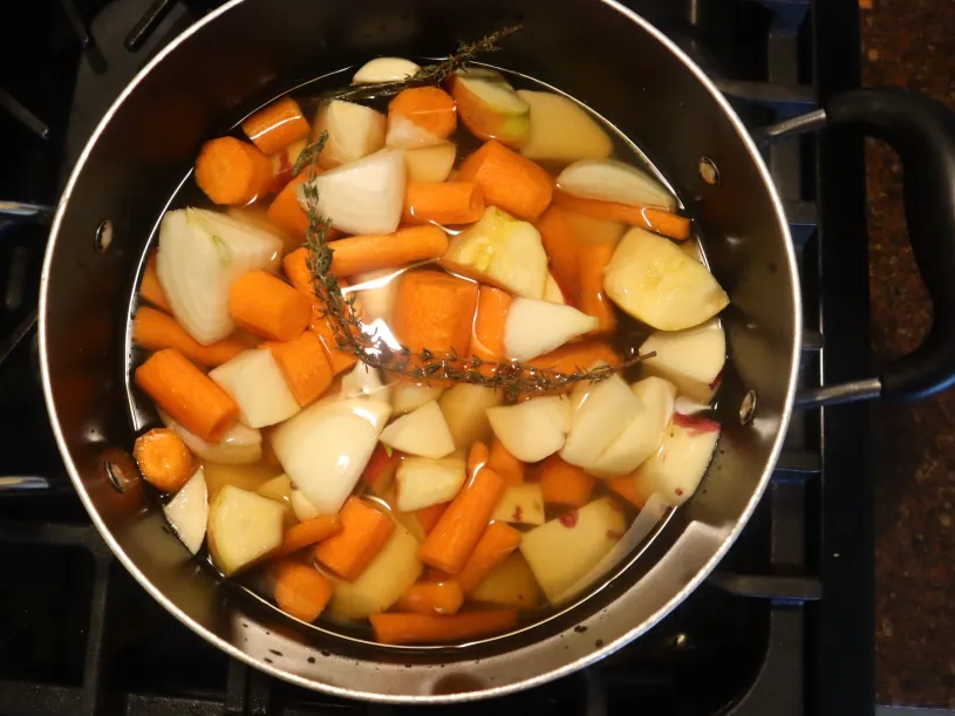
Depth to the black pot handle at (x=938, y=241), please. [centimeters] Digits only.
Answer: 40.2
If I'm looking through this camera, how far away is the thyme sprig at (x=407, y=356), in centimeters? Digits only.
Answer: 44.8
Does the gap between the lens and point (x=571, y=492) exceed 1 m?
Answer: No.
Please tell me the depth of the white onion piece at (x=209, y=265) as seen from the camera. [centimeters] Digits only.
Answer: 45.8
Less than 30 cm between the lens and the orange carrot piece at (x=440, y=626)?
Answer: No.
